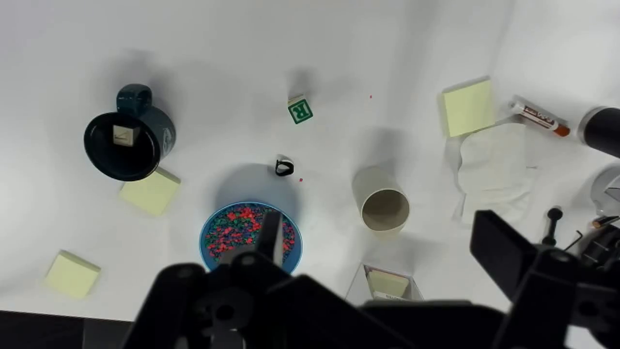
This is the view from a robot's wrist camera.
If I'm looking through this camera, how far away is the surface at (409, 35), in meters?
That's 0.553 m.
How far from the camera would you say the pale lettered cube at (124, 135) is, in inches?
Somewhere near 21.7 in.
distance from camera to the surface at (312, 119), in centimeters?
Roughly 60.1 cm.
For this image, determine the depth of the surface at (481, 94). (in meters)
That's 0.590 m.
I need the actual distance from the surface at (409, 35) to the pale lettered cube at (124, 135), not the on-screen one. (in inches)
Around 18.5 in, point to point.
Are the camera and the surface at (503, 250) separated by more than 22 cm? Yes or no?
no
